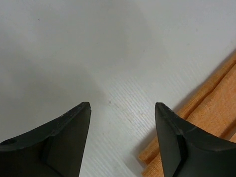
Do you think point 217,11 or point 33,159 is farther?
point 217,11

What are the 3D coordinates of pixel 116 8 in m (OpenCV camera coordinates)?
(-0.001, -0.090, 0.215)

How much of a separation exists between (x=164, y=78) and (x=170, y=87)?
0.01 m

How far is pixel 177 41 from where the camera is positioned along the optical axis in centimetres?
23.4

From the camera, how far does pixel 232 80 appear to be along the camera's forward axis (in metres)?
0.24

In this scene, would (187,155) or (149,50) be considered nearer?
(187,155)

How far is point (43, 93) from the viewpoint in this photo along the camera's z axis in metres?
0.20

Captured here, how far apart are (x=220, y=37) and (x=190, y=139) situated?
0.22 meters

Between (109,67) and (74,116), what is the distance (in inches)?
4.26

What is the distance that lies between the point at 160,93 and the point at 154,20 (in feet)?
0.28

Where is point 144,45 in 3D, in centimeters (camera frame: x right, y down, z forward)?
(3.1, -5.0, 22.2)

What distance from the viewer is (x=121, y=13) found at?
0.710 feet

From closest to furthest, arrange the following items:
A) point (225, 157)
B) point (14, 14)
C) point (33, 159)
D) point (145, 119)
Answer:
point (225, 157), point (33, 159), point (14, 14), point (145, 119)

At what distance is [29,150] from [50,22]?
165 millimetres

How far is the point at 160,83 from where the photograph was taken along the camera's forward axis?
228mm

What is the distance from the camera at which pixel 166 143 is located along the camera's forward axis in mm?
107

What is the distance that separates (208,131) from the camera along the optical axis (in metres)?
0.24

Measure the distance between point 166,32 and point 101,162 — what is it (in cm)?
16.6

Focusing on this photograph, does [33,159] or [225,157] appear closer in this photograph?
[225,157]

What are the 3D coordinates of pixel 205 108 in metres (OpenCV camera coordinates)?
(0.102, 0.023, 0.220)

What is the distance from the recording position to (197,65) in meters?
0.24

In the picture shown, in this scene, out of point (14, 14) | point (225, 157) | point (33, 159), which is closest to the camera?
point (225, 157)

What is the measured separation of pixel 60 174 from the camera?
0.09m
